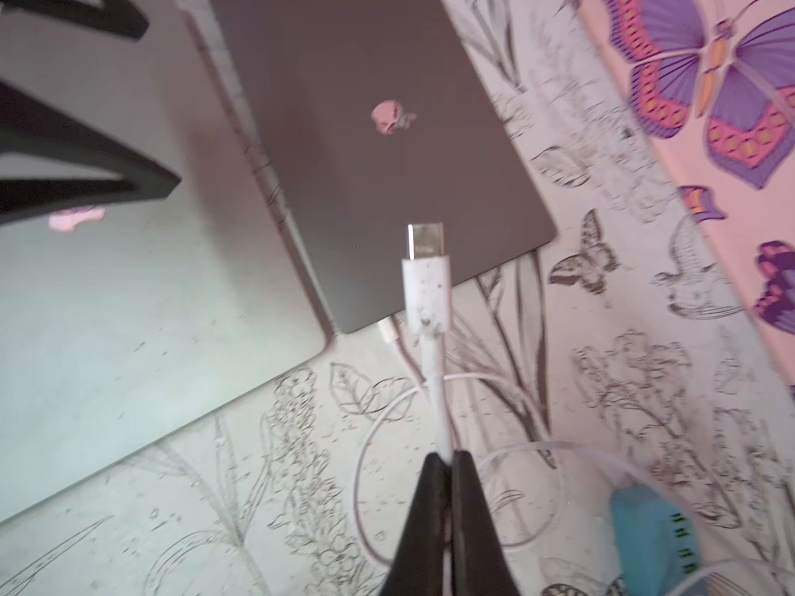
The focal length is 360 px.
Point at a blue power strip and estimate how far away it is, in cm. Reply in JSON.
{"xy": [656, 541], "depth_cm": 26.5}
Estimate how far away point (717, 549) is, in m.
0.310
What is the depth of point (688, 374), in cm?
35.1
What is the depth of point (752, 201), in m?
0.385
